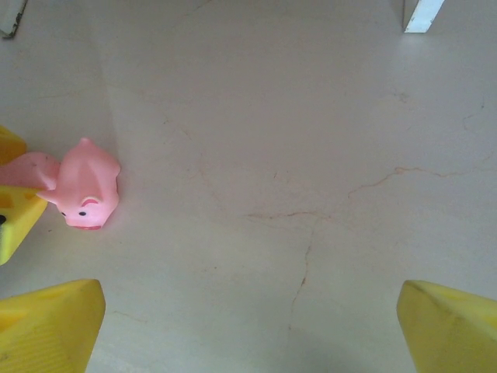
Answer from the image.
> From the camera's perspective, should a hand pushing the pig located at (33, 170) sideways away from the gripper start on its right or left side?
A: right
B: left
A
> Is the pig farther from the right or left edge of the photo?
A: left
B: right
B
